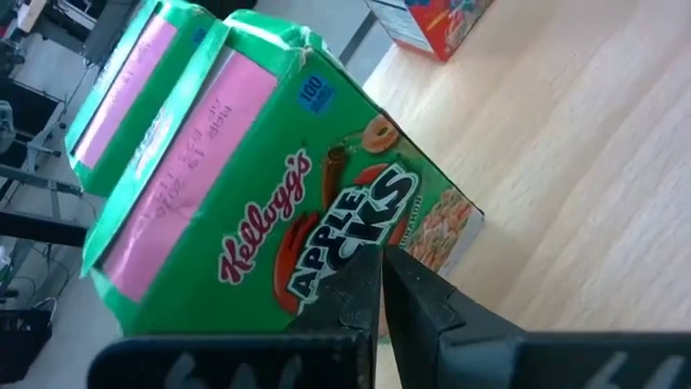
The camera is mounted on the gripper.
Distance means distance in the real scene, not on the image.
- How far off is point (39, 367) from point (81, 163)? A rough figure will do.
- approx. 123 in
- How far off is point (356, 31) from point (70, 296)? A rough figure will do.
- approx. 98 in
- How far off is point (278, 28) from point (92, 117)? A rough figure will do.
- approx. 3 in
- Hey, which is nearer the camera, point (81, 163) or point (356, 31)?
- point (81, 163)
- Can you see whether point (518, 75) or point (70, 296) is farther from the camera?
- point (70, 296)
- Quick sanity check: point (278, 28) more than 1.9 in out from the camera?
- yes
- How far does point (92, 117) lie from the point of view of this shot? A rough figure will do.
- approx. 5 in
